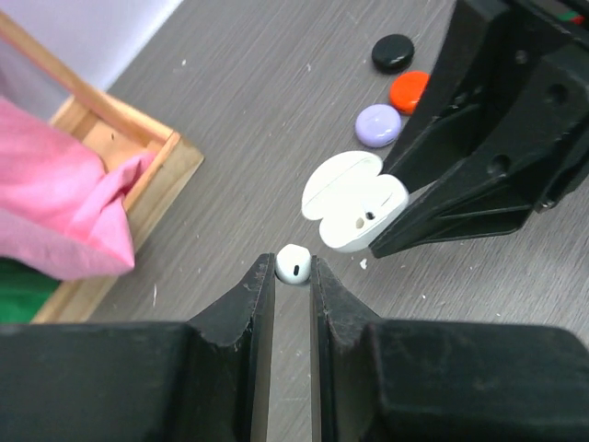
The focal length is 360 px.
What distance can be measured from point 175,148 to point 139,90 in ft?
0.688

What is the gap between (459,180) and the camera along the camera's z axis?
160 mm

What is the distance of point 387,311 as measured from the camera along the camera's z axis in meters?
0.332

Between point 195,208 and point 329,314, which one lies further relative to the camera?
point 195,208

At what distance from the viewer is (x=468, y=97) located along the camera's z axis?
0.549 feet

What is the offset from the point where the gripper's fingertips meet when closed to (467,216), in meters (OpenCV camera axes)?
(0.093, -0.020, 0.038)

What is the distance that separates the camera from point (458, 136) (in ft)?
0.616

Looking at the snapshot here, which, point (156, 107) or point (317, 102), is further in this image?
point (156, 107)

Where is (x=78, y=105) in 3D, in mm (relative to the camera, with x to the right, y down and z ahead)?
(-315, -170, 520)

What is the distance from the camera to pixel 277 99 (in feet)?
1.528

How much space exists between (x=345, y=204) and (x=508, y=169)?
0.073 metres

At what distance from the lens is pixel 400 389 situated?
0.032 metres

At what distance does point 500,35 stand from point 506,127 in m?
0.038

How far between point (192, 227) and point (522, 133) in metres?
0.365

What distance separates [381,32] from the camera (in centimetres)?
45.4

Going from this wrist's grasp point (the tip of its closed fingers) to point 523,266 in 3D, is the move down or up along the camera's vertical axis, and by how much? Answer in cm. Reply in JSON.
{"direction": "down", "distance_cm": 2.1}

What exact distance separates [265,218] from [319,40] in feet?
0.848

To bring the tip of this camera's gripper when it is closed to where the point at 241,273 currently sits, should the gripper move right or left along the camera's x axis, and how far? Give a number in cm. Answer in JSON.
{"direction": "left", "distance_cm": 5.5}

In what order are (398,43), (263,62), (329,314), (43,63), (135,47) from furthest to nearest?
(135,47), (263,62), (398,43), (43,63), (329,314)

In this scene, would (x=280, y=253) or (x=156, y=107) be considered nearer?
(x=280, y=253)

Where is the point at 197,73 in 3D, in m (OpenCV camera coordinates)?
(-0.144, -0.221, 0.531)

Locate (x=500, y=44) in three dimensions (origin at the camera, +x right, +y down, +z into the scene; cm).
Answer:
(8.5, -7.4, 14.8)

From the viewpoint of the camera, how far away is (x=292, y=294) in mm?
365

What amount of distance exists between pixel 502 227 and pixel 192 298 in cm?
31.6

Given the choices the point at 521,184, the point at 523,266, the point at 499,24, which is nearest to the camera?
the point at 499,24

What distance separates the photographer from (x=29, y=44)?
0.343m

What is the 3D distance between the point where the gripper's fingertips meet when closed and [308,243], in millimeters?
232
